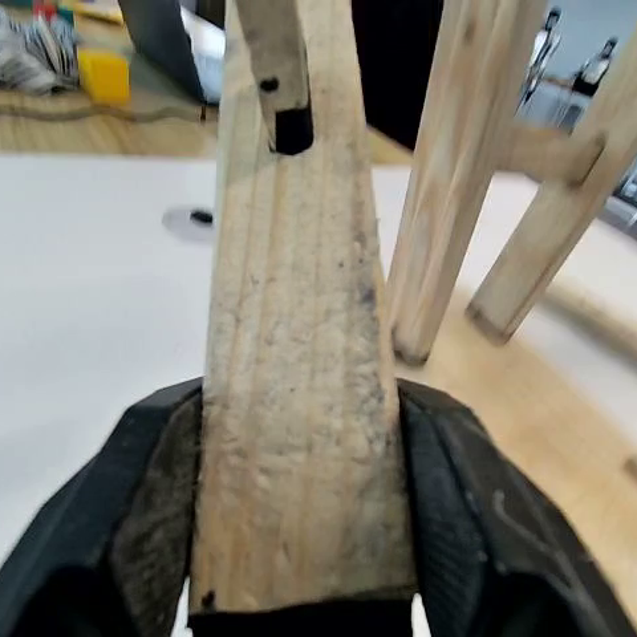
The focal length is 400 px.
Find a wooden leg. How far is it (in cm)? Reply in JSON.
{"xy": [485, 36], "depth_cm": 15.7}
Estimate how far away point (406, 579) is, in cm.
7.0
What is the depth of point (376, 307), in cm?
8.8
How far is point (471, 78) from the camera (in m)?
0.166
